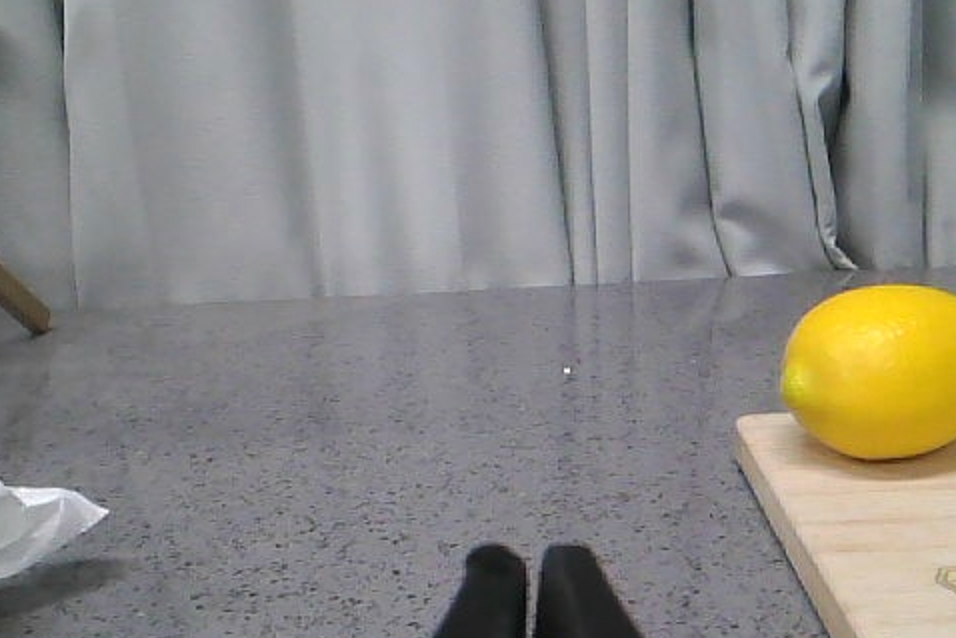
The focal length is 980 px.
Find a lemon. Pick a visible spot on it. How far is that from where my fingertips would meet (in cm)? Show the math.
Where the fingertips would meet: at (529, 616), depth ≈ 11.6 cm
Lemon: at (895, 367), depth ≈ 34.3 cm
Forward = object depth - fingertip depth = 34.3 - 11.6 = 22.7 cm
Right of the fingertips ≈ 12.6 cm
Down from the fingertips ≈ -2.2 cm
Distance = √(forward² + right² + down²) = √(22.7² + 12.6² + (-2.2)²) = 26.1 cm
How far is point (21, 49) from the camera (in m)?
0.688
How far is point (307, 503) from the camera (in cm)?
40.6
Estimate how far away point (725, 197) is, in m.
0.734
